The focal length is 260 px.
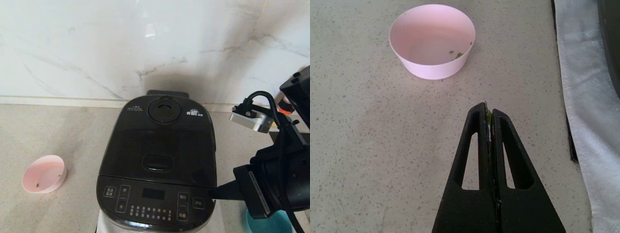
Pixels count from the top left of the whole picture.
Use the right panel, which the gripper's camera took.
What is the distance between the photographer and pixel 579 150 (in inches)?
12.43

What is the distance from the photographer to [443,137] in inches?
12.77

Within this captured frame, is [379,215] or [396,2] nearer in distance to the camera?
[379,215]

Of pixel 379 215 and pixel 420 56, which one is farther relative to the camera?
pixel 420 56

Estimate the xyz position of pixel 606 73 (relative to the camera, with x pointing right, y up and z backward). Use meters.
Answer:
(0.203, 0.062, -0.371)

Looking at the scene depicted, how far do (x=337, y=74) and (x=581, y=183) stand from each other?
36.0cm

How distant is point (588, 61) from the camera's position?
1.258 ft

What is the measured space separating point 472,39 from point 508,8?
5.23 inches

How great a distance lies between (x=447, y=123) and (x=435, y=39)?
15.3 centimetres

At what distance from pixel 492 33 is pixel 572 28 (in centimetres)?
12.8

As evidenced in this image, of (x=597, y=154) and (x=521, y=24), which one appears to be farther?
(x=521, y=24)

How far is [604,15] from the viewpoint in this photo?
317mm

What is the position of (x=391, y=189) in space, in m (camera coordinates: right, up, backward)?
(-0.085, -0.084, -0.291)

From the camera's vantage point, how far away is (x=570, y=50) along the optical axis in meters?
0.395

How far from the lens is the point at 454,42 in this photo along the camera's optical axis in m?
0.400

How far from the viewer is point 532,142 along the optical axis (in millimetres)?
324

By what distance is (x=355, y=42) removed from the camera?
1.332ft
